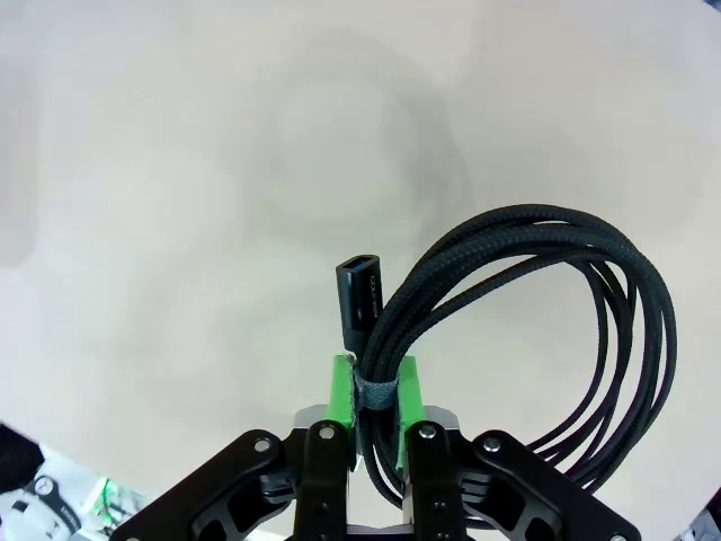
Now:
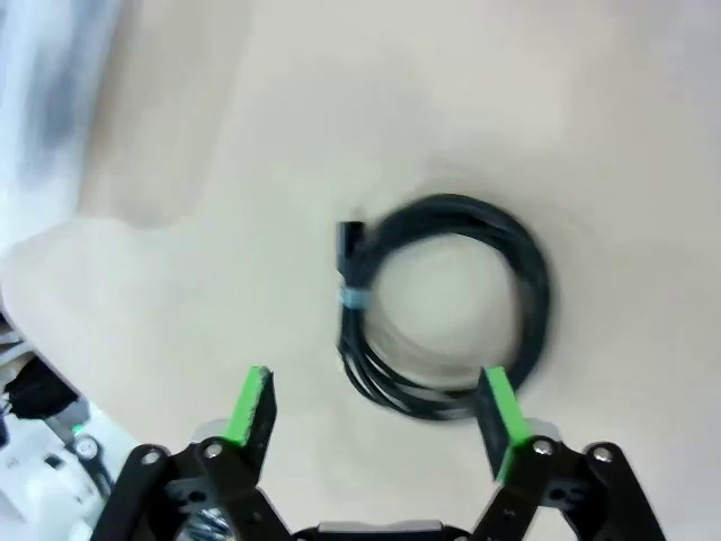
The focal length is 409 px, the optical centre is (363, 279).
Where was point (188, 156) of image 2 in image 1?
[24, 202]
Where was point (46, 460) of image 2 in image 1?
[14, 506]
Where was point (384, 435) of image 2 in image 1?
[221, 392]
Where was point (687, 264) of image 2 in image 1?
[424, 162]
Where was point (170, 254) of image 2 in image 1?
[33, 284]
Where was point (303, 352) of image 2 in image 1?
[137, 335]
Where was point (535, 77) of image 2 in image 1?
[228, 52]
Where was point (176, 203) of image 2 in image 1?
[26, 242]
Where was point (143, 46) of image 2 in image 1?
out of view
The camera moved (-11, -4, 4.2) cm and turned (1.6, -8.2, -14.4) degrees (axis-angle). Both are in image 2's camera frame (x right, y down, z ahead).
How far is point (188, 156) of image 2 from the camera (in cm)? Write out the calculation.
Same point in image 1: (24, 202)
Lens distortion: too large to triangulate
Estimated depth ≈ 27.1 cm
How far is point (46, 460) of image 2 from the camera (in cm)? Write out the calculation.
Same point in image 1: (14, 506)
Lens distortion: too large to triangulate
Estimated depth ≈ 46.2 cm
